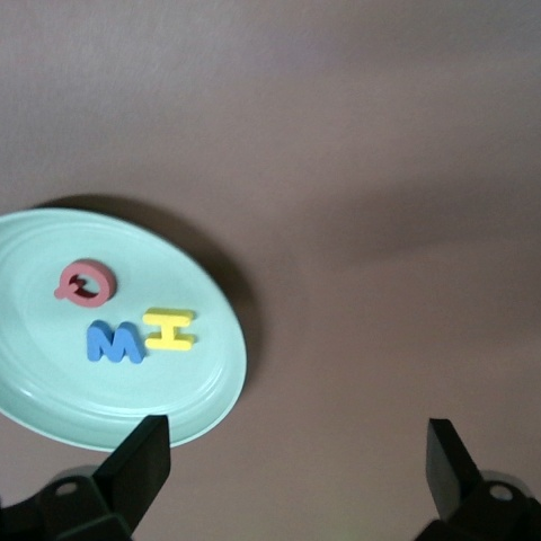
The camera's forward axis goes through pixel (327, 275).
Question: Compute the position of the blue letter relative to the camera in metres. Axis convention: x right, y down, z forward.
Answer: [-0.153, 0.047, 0.302]

